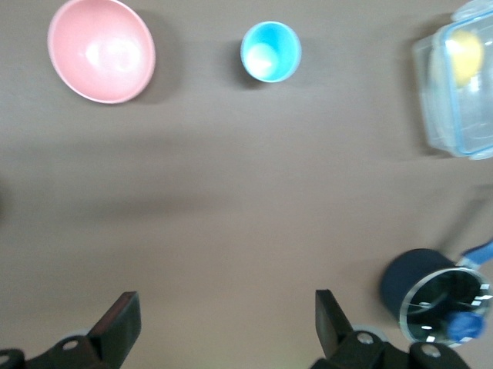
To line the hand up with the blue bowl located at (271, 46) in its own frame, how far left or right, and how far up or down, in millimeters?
50 millimeters right and 240 millimeters up

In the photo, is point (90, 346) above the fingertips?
no

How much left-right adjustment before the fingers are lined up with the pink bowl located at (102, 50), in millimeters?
203 millimeters left

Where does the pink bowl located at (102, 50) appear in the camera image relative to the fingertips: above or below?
above

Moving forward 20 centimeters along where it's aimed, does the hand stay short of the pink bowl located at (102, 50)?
yes

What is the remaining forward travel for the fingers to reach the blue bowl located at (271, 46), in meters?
0.325 meters

